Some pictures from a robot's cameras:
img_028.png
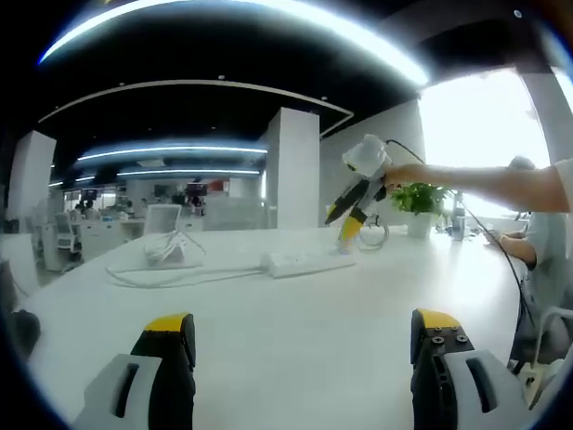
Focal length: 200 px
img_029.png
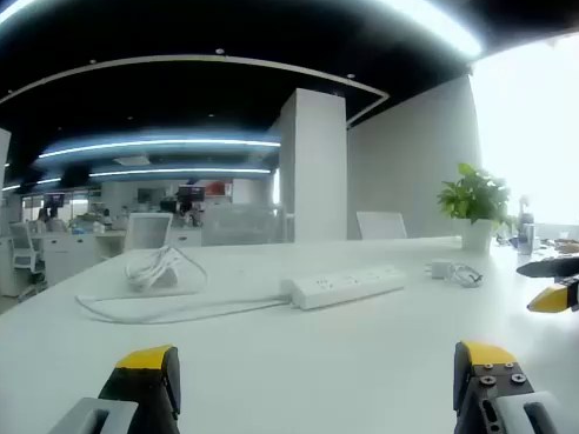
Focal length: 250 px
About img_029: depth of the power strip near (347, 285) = 0.35 m
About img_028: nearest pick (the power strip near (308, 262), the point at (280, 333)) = the point at (280, 333)
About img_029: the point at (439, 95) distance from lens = 2.25 m
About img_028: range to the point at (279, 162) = 2.83 m
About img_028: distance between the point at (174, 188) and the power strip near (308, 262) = 4.95 m
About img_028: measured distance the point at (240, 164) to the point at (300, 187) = 2.50 m
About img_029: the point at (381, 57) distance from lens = 2.20 m
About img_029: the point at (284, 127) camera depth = 3.26 m
